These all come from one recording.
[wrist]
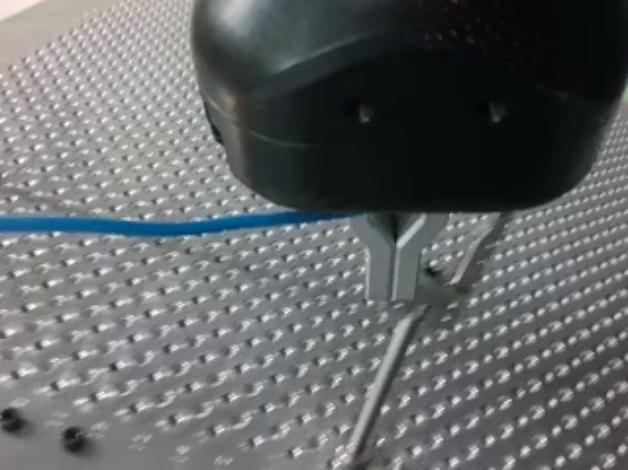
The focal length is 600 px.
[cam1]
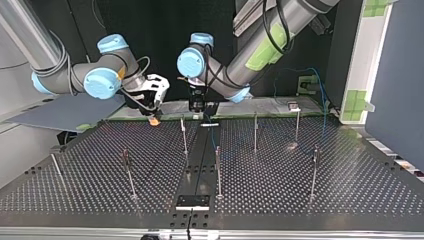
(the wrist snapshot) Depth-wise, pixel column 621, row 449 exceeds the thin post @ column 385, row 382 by 7.4 cm.
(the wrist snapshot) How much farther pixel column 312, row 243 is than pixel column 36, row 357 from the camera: 11.5 cm.
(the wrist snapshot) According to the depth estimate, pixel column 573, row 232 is 50.9 cm from the camera.
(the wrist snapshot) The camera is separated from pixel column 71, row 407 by 29.0 cm.
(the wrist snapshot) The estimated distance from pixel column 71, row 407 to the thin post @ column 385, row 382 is 15.1 cm.
